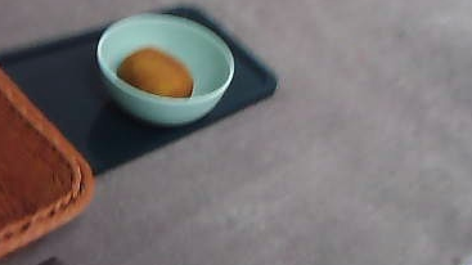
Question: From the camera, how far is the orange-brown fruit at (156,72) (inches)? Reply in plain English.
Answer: The orange-brown fruit at (156,72) lies at roughly 20.7 in from the camera.

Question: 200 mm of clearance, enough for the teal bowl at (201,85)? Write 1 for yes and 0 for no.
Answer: 1

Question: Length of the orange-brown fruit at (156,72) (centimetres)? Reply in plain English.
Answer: The estimate for the length of the orange-brown fruit at (156,72) is 6.7 cm.

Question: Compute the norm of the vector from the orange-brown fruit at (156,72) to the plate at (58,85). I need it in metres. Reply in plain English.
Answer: The straight-line distance between the orange-brown fruit at (156,72) and the plate at (58,85) is 0.094 m.

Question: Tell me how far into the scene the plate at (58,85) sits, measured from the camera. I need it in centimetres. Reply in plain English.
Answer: The camera sees the plate at (58,85) at a depth of 53.8 cm.

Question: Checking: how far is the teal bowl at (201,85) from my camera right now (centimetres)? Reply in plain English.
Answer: The range from the camera to the teal bowl at (201,85) is 57.2 cm.

